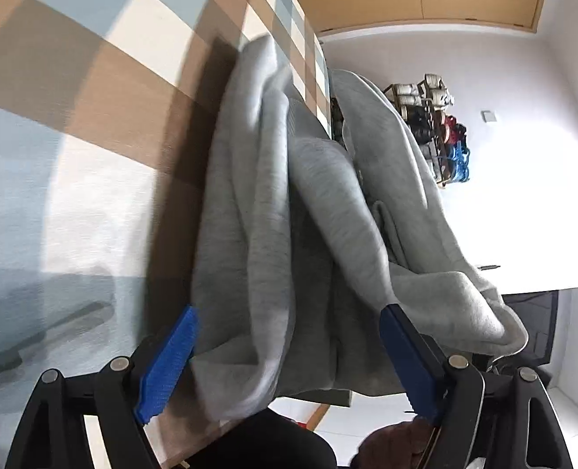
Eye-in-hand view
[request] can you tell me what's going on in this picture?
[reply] a gripper with black fingers is by a crumpled grey piece of fabric at the edge of a checked surface, with a white wall and some hanging stuff in the background.
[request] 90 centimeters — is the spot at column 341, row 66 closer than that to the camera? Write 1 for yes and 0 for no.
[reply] 0
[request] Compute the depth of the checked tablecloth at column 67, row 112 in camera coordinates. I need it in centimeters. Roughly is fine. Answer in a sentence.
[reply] From where the picture was taken, the checked tablecloth at column 67, row 112 is about 9 centimeters away.
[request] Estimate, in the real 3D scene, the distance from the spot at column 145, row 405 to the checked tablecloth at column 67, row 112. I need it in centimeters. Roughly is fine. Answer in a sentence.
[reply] The estimated distance from the checked tablecloth at column 67, row 112 to the spot at column 145, row 405 is 13 centimeters.
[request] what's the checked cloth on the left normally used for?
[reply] covering a table
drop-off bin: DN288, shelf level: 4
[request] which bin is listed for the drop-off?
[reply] the drop-off bin is DN288.
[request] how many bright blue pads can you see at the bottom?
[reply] two
